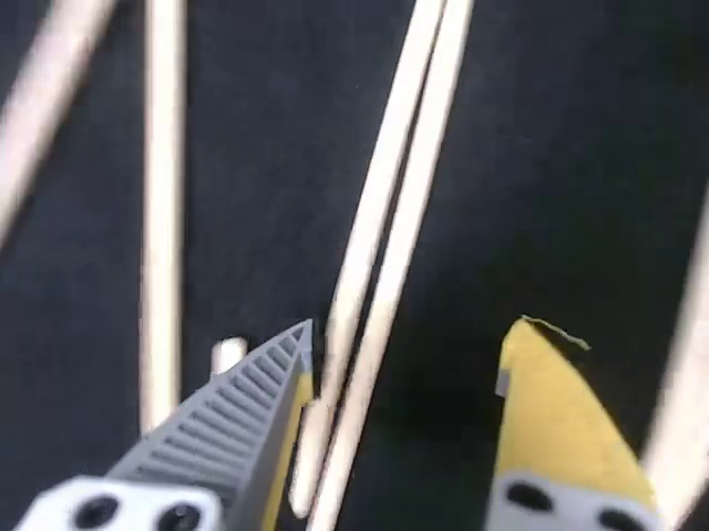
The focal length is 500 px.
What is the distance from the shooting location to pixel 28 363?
133 mm

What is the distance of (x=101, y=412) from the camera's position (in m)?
0.13

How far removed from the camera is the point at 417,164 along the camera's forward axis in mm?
118

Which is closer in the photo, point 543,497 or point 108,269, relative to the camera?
point 543,497

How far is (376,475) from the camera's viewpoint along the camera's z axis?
0.13m

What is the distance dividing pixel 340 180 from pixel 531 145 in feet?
0.15

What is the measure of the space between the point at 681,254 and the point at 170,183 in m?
0.12

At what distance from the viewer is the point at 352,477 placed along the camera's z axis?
0.14m

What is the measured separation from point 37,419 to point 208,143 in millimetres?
87

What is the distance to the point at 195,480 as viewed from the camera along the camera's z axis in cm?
8.2

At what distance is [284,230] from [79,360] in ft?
0.21

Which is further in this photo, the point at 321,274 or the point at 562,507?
the point at 321,274

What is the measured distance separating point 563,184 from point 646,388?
0.06 meters

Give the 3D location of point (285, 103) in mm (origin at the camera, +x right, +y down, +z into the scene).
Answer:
(-14, -37, 119)

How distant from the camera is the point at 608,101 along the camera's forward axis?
0.12 meters

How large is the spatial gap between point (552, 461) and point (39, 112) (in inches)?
5.26

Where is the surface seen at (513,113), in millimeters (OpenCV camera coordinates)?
(39, -34, 116)

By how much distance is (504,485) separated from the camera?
0.260ft

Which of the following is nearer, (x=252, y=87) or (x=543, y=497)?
(x=543, y=497)

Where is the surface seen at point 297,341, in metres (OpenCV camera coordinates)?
(-0.011, 0.020, 0.121)

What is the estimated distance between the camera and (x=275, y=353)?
0.12m
